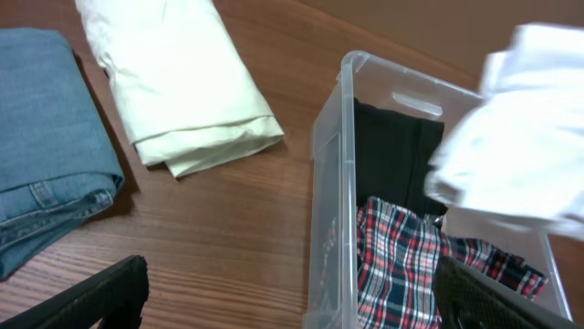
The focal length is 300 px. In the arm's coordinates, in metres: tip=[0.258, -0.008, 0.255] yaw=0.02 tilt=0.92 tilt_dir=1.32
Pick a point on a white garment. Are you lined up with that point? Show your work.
White garment: pixel (520, 129)
Where the gripper would land if it went straight down: (211, 287)
Error right in the image ~ 0.233 m
Error up in the image ~ 0.128 m
Image right, in the arm's axes = (cos(yaw), sin(yaw)) = (cos(0.02), sin(0.02)) = (1.000, 0.020)
Image up, in the arm's axes = (-sin(yaw), cos(yaw)) = (-0.020, 1.000)
Move = error right * image right + error up * image up = 0.233 * (1.000, 0.020) + 0.128 * (-0.020, 1.000) = (0.230, 0.133) m
Target = tip + move = (0.258, -0.008) + (0.230, 0.133) = (0.488, 0.125) m
Distance to move = sqrt(0.230**2 + 0.133**2) = 0.266 m
Lined up (within 0.02 m)? 0.266 >= 0.02, so no
